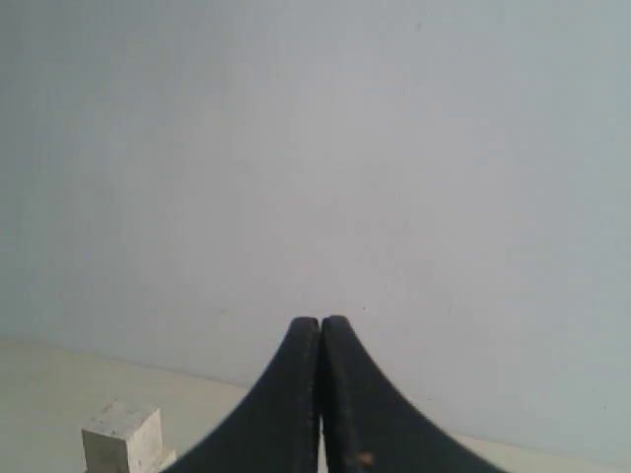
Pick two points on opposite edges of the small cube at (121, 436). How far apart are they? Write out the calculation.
Real size: about 5.6 cm
Edges: (82, 436), (161, 436)
Size in the image = 161 - 82 = 79 px
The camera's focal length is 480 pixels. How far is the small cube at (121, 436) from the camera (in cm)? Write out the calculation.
Depth = focal length * real size / size in the image = 480 * 5.6 / 79 = 34.0 cm
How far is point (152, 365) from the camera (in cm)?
86.0
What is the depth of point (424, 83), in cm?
57.0
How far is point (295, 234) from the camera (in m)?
0.691
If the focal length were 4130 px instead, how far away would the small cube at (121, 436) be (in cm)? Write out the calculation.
Depth = focal length * real size / size in the image = 4130 * 5.6 / 79 = 292.8 cm
